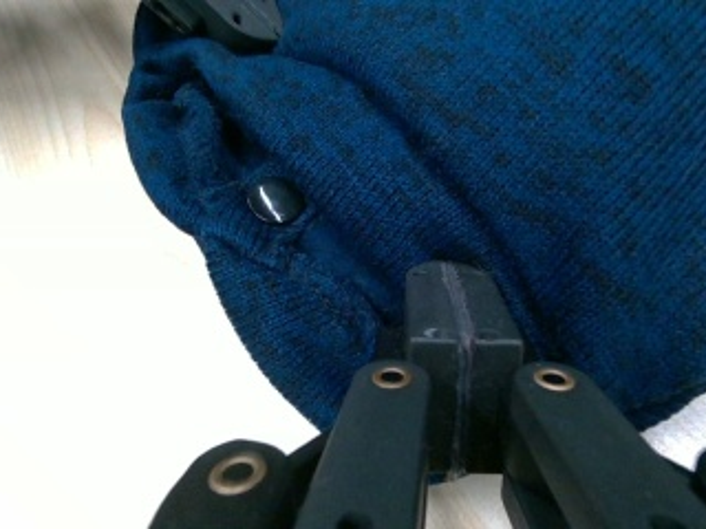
**Question:** Tell me how wide the dark button at pixel <274, 201> is. A rough figure will do.
**Answer:** 1 cm.

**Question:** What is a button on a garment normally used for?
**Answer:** Fastening the garment

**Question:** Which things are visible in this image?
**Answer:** A knitted garment with a button, a pale surface, and dark gripper parts are visible.

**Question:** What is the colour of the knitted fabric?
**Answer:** The knitted fabric is blue with darker flecks.

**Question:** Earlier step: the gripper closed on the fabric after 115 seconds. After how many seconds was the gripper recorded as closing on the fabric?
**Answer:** 115 seconds

